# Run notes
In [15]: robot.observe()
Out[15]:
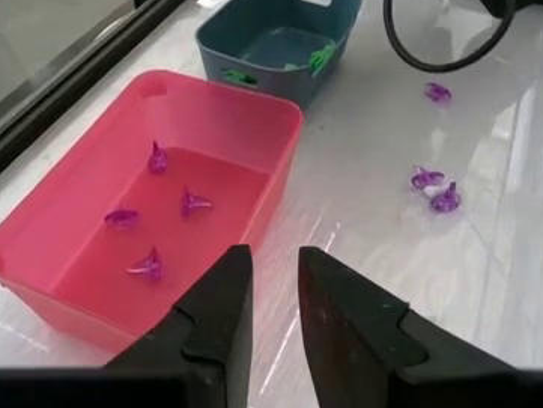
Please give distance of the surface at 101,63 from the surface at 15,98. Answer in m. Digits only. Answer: 1.534
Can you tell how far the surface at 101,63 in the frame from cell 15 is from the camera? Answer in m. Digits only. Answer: 0.444
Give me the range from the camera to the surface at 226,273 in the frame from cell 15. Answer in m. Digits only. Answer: 0.090
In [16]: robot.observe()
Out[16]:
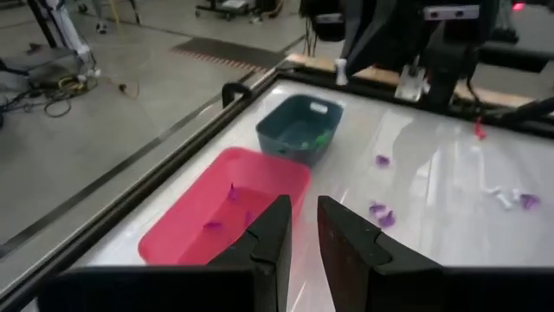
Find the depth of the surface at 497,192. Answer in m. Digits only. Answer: 0.416
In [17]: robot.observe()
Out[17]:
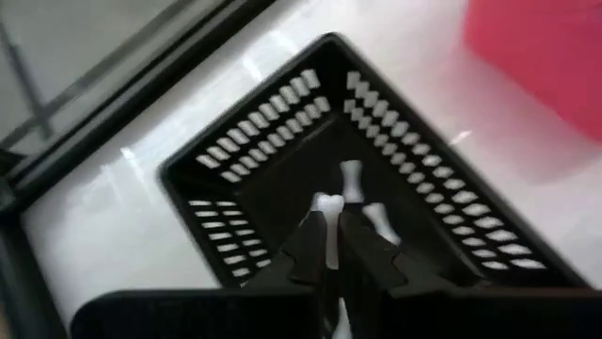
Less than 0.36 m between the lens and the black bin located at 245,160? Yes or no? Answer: Yes.
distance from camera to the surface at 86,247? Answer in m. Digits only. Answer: 0.210
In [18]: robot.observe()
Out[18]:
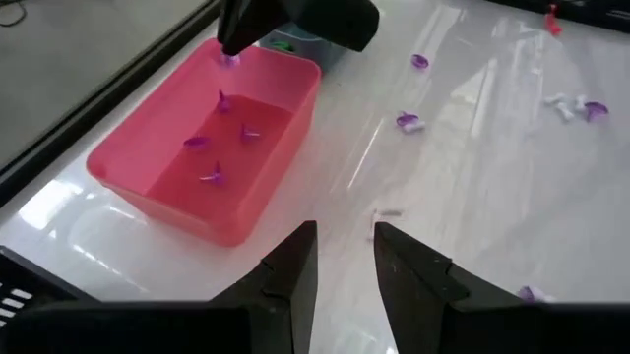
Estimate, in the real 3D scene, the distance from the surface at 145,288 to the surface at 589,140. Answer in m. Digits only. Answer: 0.464
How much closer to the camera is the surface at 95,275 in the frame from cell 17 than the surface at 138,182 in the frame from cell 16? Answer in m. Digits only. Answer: 0.201
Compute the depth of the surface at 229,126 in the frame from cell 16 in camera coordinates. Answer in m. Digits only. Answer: 0.541
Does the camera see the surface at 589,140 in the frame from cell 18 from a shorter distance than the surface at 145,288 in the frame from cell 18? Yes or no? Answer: No.
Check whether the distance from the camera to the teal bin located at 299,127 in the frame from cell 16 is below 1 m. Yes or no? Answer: Yes.
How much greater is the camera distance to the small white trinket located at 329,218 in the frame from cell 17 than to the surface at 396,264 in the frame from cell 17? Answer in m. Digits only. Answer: 0.034
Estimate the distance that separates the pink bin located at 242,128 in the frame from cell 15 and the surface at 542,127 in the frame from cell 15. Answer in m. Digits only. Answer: 0.251
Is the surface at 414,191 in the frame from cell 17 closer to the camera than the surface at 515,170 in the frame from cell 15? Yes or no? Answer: Yes.
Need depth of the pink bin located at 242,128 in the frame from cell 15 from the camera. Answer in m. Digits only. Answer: 0.352
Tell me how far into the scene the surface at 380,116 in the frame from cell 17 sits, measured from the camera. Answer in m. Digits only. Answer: 0.150
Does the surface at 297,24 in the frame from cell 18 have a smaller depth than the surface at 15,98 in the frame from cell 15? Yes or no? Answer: Yes.
